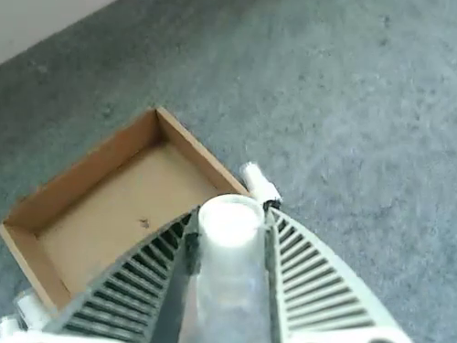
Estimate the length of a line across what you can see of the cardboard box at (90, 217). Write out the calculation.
True size ~ 15.5 cm
Opposite edges: (18, 263), (204, 147)
Apparent size = sqrt((204 - 18)**2 + (263 - 147)**2) = 219 px
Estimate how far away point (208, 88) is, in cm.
38.7
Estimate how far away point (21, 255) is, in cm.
29.0
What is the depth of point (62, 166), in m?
0.365
